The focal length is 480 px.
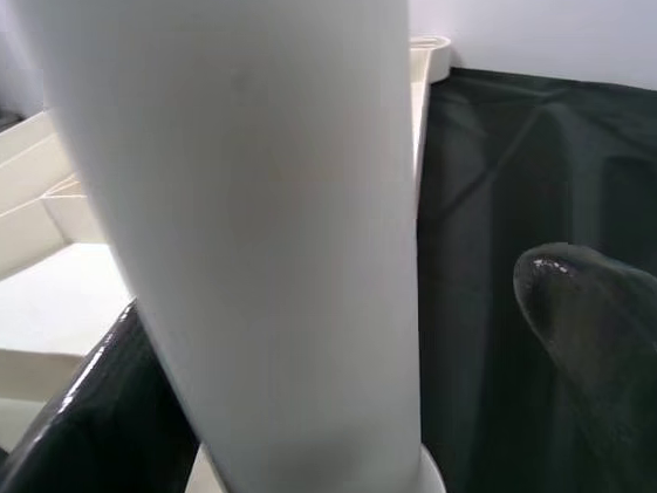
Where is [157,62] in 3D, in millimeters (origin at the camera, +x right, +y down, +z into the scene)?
(-15, -16, 41)

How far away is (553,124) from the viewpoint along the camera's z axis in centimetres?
46.9

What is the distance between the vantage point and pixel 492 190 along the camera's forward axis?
1.227 ft

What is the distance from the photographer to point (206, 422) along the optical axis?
0.06 meters

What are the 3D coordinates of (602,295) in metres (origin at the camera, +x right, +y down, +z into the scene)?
(0.043, 0.008, 0.072)

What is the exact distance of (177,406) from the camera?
6.8 centimetres

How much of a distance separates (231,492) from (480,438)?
15.7cm

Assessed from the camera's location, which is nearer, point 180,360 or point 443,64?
point 180,360

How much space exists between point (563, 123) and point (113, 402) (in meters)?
0.51

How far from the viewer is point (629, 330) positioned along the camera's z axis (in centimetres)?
6.6

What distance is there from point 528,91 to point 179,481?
545mm

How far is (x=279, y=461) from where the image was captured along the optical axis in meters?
0.06

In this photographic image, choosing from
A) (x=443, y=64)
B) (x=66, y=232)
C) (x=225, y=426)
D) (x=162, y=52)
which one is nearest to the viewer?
(x=162, y=52)

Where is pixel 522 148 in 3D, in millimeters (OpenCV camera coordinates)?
(183, -92, 435)

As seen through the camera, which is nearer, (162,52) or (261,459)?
(162,52)

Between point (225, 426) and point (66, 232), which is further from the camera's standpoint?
point (66, 232)

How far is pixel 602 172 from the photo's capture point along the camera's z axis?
1.256ft

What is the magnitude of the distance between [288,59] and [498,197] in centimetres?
35.0

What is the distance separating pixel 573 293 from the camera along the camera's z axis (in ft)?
0.26

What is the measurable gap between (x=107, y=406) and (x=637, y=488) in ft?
0.23

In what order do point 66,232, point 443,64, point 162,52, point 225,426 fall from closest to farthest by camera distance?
1. point 162,52
2. point 225,426
3. point 66,232
4. point 443,64

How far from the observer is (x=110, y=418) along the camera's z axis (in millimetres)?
59

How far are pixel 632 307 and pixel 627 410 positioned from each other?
0.048 ft
